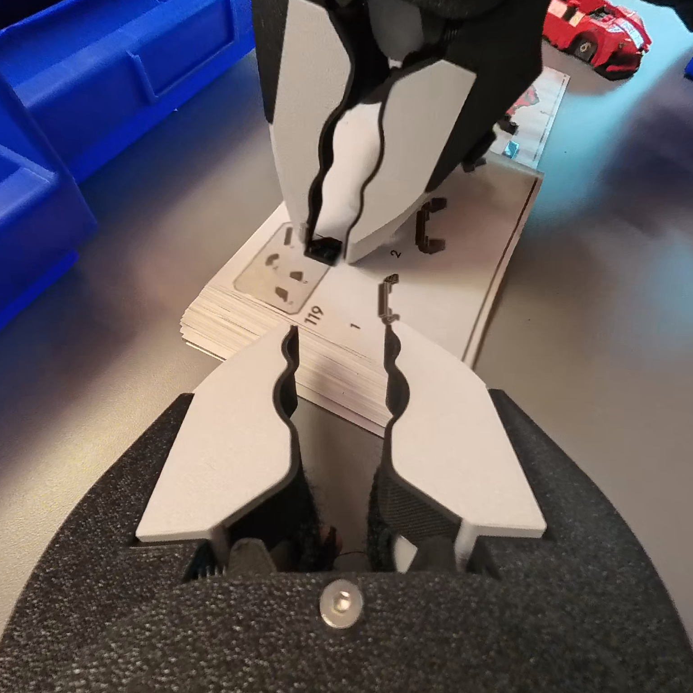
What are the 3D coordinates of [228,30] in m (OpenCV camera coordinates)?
(-0.067, -0.179, 0.208)

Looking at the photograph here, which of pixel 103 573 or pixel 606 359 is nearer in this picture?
pixel 103 573

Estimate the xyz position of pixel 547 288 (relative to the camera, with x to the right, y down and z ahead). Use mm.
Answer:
(115, -33, 209)

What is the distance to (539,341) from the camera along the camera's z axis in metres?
0.192

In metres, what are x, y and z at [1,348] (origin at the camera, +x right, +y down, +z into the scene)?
(-0.144, 0.001, 0.150)

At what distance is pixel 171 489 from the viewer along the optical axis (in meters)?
0.069

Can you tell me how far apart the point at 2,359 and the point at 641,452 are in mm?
284

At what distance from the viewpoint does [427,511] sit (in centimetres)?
6.7

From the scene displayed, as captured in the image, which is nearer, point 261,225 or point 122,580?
point 122,580

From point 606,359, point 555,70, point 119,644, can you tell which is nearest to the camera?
point 119,644

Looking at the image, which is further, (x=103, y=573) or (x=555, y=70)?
(x=555, y=70)

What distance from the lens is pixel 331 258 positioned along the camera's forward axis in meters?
0.193

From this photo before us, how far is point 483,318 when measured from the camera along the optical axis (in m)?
0.190

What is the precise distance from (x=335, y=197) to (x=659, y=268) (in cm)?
20.7

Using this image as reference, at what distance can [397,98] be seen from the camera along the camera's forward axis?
13.1 cm

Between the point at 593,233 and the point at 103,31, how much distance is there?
1.166 feet

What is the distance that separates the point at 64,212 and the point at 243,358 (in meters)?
0.091

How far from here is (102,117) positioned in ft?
0.538

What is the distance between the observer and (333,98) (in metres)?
0.137

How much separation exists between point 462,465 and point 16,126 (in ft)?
0.518

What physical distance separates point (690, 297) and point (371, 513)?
9.21 inches

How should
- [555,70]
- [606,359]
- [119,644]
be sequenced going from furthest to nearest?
[555,70] → [606,359] → [119,644]

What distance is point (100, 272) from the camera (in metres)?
0.173
